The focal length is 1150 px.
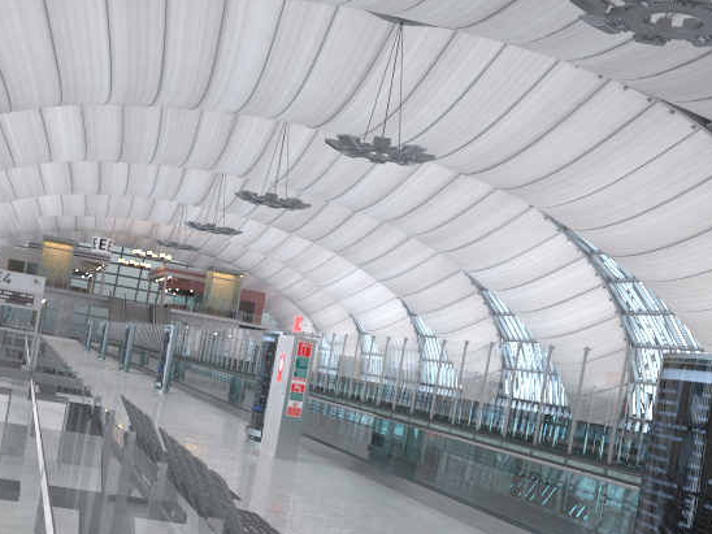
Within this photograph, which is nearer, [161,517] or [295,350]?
[161,517]

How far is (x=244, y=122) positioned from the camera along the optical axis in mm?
61806

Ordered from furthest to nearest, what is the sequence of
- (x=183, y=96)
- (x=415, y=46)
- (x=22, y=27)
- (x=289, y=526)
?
(x=183, y=96)
(x=415, y=46)
(x=22, y=27)
(x=289, y=526)

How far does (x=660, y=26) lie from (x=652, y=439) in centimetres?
1825

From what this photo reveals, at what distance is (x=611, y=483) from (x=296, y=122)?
43.1m

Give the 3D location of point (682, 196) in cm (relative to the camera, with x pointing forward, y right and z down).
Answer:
(4931, 1345, -284)

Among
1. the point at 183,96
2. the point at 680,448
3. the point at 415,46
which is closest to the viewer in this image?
the point at 680,448

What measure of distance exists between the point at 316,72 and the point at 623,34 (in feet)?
50.9

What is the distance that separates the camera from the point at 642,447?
1262cm

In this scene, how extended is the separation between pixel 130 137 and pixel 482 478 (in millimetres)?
52543

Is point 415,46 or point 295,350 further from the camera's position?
point 415,46

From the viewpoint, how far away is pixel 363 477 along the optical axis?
16.0 meters

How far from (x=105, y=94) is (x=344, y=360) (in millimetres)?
26580

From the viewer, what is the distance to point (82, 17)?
41512mm

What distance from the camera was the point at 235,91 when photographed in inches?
1863

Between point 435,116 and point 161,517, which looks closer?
point 161,517

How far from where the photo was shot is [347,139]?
133 feet

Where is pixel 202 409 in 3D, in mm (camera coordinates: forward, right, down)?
(26184, -3538, 3284)

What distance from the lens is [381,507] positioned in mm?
12735

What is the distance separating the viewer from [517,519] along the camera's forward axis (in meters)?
11.7

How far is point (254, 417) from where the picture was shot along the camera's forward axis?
18.6 metres

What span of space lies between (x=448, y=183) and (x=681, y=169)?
18.6m

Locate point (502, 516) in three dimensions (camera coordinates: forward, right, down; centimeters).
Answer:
(1203, 152, 261)
